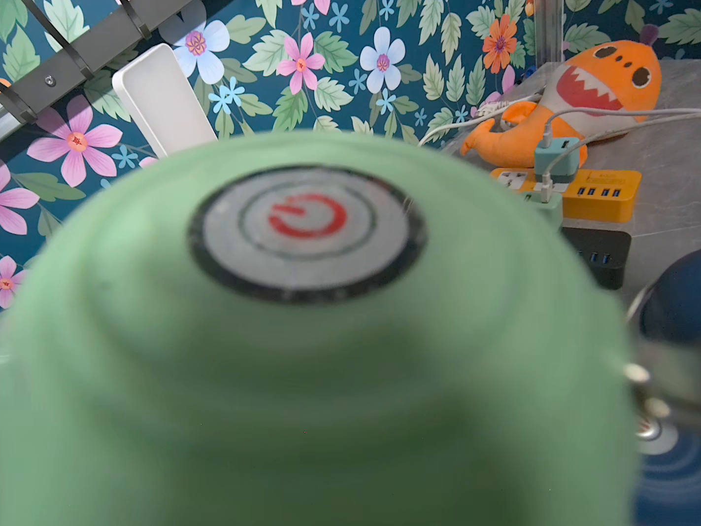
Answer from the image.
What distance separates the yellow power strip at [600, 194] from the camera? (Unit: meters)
Roughly 0.417 m.
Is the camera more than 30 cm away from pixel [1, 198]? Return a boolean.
True
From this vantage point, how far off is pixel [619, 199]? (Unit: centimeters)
Roughly 40.5 cm.
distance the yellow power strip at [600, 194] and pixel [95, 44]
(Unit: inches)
Roughly 23.6 in.
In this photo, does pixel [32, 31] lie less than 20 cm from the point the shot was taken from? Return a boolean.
False
